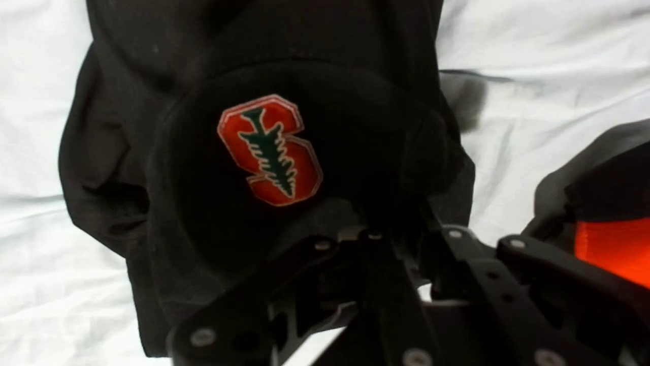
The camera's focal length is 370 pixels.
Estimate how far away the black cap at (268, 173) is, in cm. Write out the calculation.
Physical span ≈ 12.7 cm
Opposite edges: (150, 213), (441, 116)
Apparent span = sqrt((441 - 150)^2 + (213 - 116)^2) = 307 px
Depth = focal length * physical span / apparent span = 370 * 12.7 / 307 = 15.3 cm
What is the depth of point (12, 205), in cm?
23.0
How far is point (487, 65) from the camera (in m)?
0.201
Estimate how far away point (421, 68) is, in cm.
15.4
